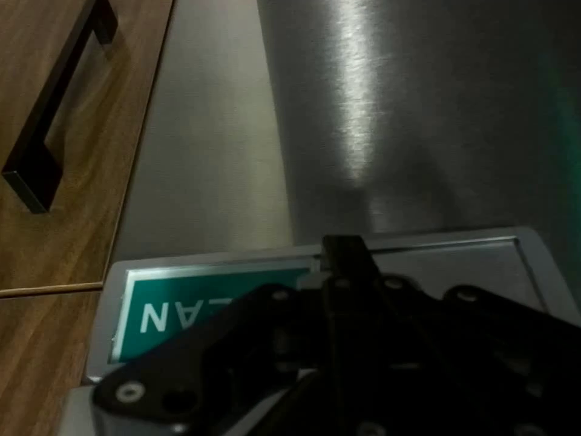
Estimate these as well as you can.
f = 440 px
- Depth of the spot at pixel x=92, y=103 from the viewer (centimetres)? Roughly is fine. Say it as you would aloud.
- thirty-two centimetres
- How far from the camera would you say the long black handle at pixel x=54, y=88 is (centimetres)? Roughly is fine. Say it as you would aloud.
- twenty-eight centimetres
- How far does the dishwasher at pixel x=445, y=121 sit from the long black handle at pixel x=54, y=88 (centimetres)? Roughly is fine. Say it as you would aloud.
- twenty-four centimetres
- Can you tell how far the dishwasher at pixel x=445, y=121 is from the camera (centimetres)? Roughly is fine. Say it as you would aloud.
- twenty-four centimetres
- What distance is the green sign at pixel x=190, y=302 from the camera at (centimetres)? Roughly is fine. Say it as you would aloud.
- eighteen centimetres
